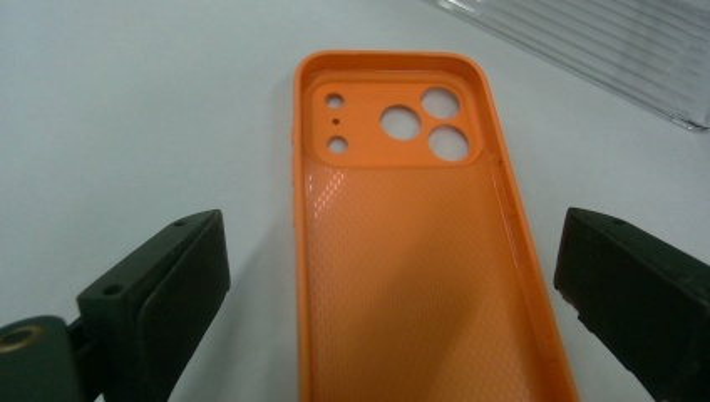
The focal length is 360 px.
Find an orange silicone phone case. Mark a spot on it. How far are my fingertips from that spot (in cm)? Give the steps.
Where the fingertips would meet: at (386, 225), depth ~ 11.4 cm
Orange silicone phone case: at (411, 252), depth ~ 12.2 cm
Forward = object depth - fingertip depth = 12.2 - 11.4 = 0.8 cm
Right of the fingertips ~ 0.9 cm
Down from the fingertips ~ 0.9 cm
Total distance = sqrt(forward**2 + right**2 + down**2) = sqrt(0.8**2 + 0.9**2 + 0.9**2) = 1.5 cm
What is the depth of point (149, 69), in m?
0.146
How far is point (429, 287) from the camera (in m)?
0.117
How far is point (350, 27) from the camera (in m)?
0.169
